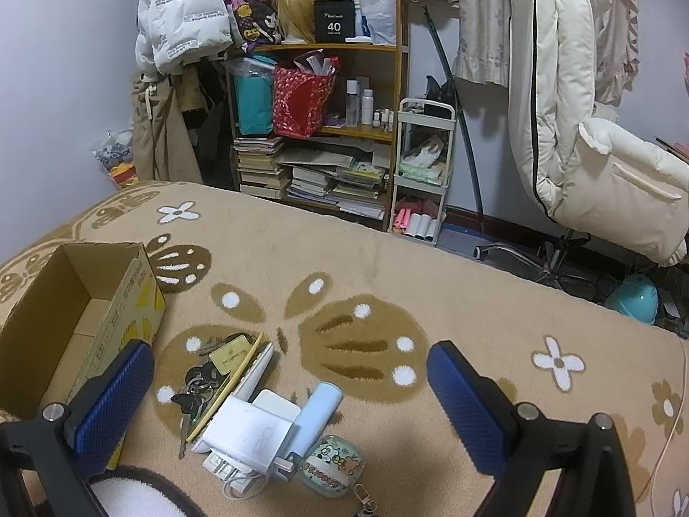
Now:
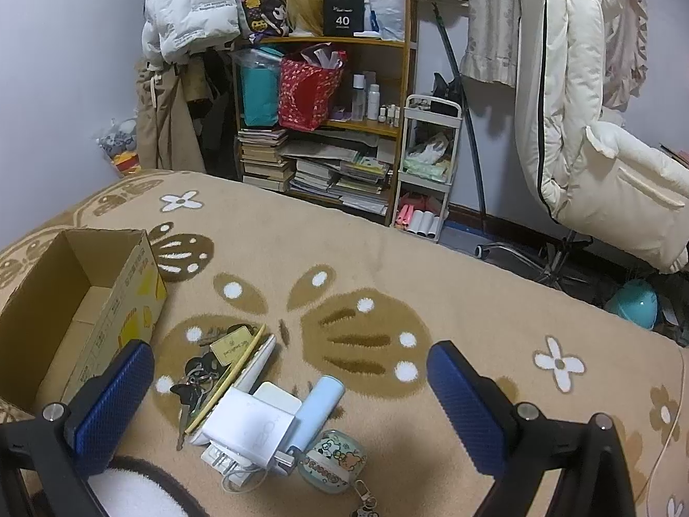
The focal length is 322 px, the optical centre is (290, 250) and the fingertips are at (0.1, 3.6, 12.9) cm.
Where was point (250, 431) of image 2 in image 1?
[249, 438]
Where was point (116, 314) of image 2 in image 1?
[116, 326]
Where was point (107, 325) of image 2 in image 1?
[107, 337]
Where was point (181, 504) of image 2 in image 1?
[183, 511]
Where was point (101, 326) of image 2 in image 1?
[101, 338]
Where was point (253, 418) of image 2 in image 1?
[252, 425]
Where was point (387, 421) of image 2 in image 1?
[386, 426]
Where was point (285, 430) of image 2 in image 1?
[283, 436]
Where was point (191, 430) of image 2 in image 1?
[192, 438]
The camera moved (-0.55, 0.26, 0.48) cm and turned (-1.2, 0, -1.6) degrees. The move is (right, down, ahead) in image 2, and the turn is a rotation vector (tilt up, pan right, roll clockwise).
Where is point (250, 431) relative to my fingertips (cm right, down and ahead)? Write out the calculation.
In image 1: (249, 438)
Lens distortion: too large to triangulate
Depth by eye ≈ 22.2 cm
Right of the camera ≈ -3.1 cm
Down from the camera ≈ 14.2 cm
Offset = (right, down, depth) − fingertips = (-3.1, 14.2, 22.2) − (0.1, 3.6, 12.9) = (-3.2, 10.6, 9.3) cm
Between the fingers? no
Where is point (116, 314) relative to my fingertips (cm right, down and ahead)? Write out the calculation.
In image 1: (116, 326)
Lens distortion: too large to triangulate
Depth by eye ≈ 27.8 cm
Right of the camera ≈ -17.1 cm
Down from the camera ≈ 6.3 cm
Offset = (right, down, depth) − fingertips = (-17.1, 6.3, 27.8) − (0.1, 3.6, 12.9) = (-17.2, 2.7, 14.9) cm
Between the fingers? no
